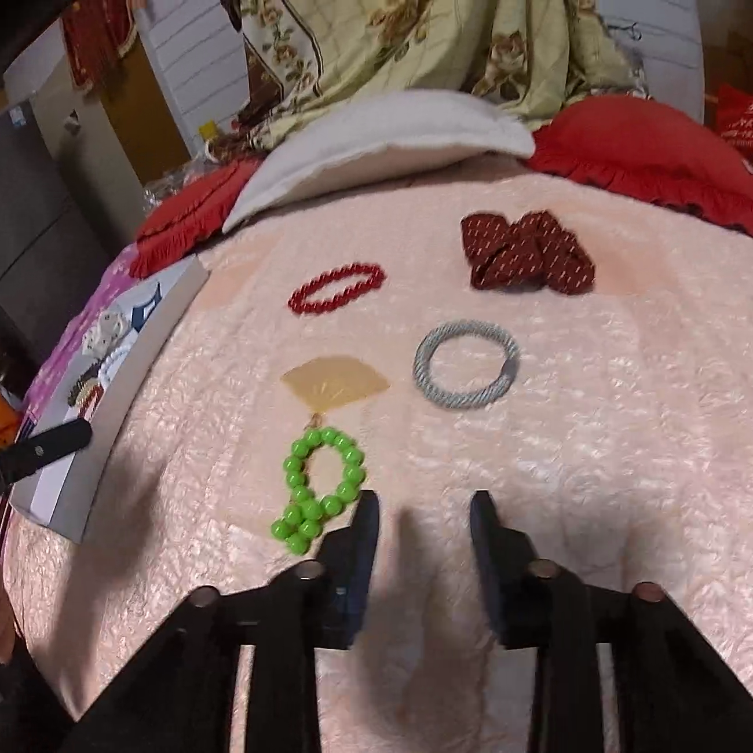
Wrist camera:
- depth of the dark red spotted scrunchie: 0.20 m
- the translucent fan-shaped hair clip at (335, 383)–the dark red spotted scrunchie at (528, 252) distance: 0.14 m
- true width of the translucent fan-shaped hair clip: 0.05 m
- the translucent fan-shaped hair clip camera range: 0.20 m
